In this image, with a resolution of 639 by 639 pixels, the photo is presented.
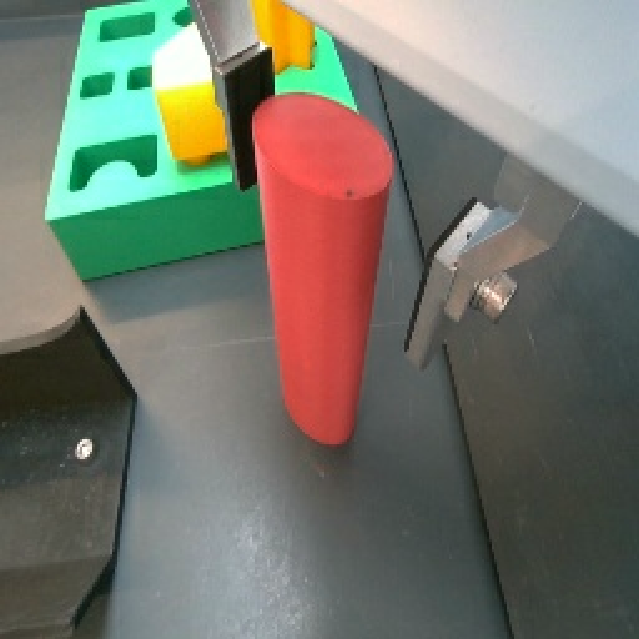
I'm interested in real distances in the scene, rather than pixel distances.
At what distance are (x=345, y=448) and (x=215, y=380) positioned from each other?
92 millimetres

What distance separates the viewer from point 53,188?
0.27m

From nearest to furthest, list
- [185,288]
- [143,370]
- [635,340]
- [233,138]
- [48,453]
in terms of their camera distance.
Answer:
[233,138], [635,340], [48,453], [143,370], [185,288]

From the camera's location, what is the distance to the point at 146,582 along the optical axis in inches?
8.20

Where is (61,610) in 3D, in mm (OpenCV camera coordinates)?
(-114, 99, 175)

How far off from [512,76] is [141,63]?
0.36 m

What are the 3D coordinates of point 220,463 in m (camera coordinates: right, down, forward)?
(-0.056, 0.066, 0.237)

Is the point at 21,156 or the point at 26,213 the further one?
the point at 21,156

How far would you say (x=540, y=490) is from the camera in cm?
19.6

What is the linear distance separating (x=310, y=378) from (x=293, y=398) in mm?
34

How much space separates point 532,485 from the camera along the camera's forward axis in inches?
7.85

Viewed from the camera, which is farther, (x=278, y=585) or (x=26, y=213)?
(x=26, y=213)

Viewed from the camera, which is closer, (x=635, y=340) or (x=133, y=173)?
(x=635, y=340)

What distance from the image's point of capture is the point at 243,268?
0.994ft

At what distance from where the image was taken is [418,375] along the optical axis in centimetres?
26.2

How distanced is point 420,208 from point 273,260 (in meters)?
0.19

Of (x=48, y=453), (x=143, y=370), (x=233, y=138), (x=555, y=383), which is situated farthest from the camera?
(x=143, y=370)

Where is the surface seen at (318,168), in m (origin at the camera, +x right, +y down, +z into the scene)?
(0.002, -0.036, 0.122)

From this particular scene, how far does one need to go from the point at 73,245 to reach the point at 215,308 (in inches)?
4.15

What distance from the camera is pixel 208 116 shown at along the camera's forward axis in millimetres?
250

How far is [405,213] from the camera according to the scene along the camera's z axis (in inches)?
12.85

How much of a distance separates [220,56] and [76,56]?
419 millimetres

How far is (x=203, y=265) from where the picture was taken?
11.99 inches
